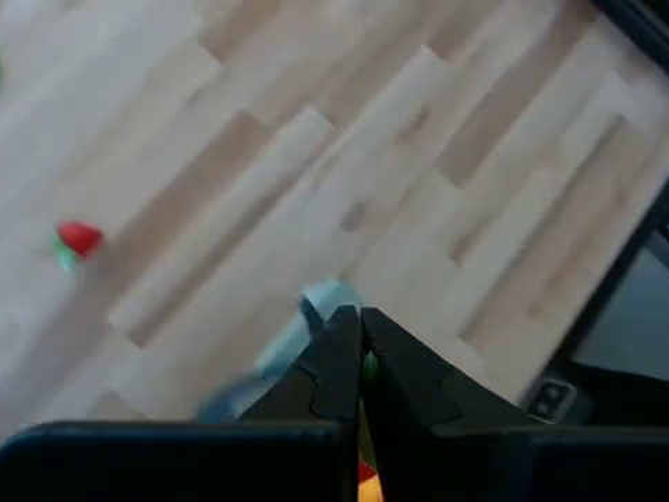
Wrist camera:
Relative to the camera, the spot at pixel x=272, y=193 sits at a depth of 17.1in.
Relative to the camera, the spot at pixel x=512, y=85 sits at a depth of 20.2in.
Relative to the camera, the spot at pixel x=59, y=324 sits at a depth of 14.7in.
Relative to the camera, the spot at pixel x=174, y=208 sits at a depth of 16.1in.
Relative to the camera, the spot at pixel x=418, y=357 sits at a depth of 3.1in.
